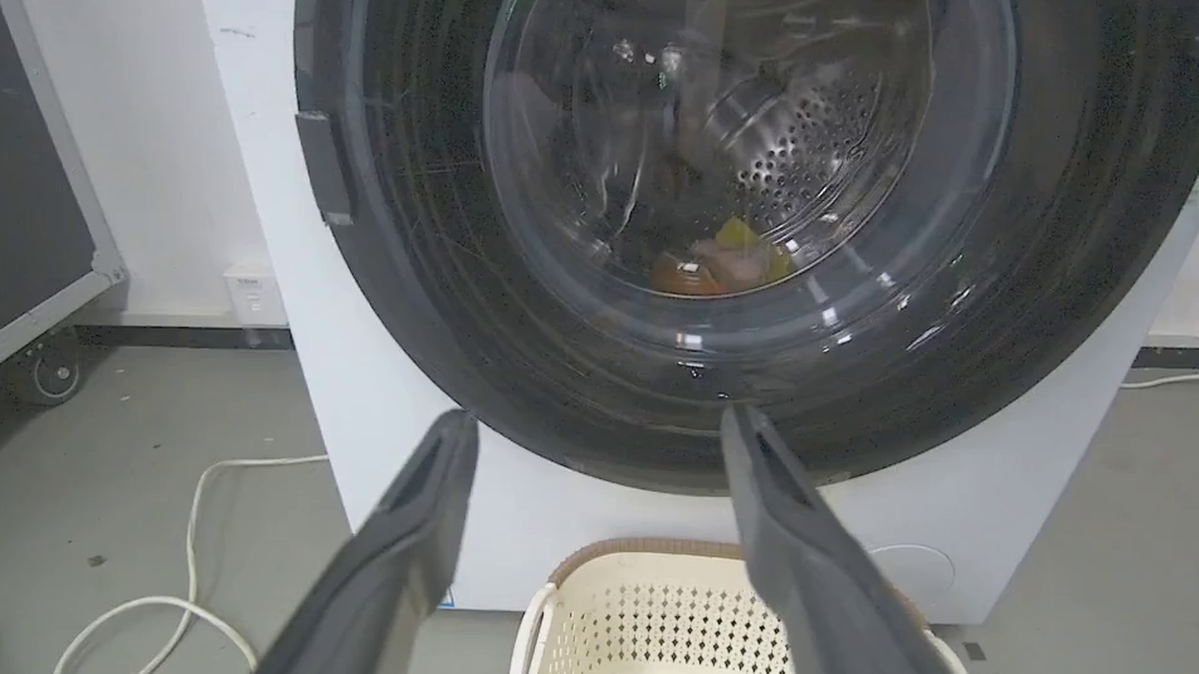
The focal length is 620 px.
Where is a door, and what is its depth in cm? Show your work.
Position in the image: (410, 263)
Opposite edges: (325, 223), (1173, 223)
Size in the image = 1173 - 325 = 848 px
Physical size: about 47.9 cm
Depth = focal length * physical size / size in the image = 620 * 47.9 / 848 = 35.0 cm
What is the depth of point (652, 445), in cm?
43.7
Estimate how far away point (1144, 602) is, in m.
0.653
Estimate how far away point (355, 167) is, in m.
0.347
